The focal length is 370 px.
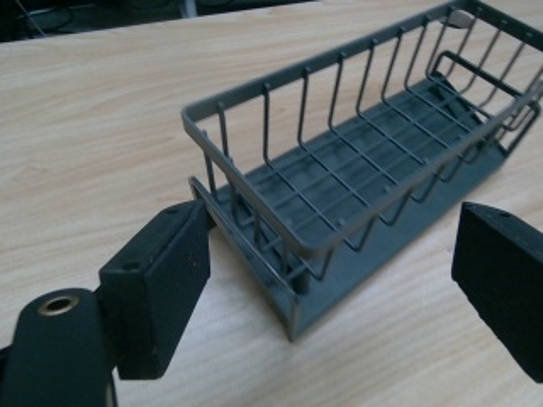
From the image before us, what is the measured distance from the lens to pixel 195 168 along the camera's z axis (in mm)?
282

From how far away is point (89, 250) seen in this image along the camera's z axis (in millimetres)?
239

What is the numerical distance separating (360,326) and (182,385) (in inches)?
4.09

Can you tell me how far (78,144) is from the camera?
0.29 meters

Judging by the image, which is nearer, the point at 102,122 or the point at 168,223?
the point at 168,223

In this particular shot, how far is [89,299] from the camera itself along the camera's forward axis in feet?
0.22

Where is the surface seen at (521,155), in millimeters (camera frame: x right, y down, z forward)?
(217, -42, 303)

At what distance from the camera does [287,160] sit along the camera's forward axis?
272 mm

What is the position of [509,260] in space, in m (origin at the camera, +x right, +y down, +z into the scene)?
(0.052, 0.012, 0.076)

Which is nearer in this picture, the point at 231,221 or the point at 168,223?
the point at 168,223

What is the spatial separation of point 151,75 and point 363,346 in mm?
294

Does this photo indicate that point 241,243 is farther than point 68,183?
No

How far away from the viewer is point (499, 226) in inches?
3.21

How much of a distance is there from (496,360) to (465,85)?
0.880ft

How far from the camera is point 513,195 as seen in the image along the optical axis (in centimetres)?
27.7

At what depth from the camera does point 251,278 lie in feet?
0.76

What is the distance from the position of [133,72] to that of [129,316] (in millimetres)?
329
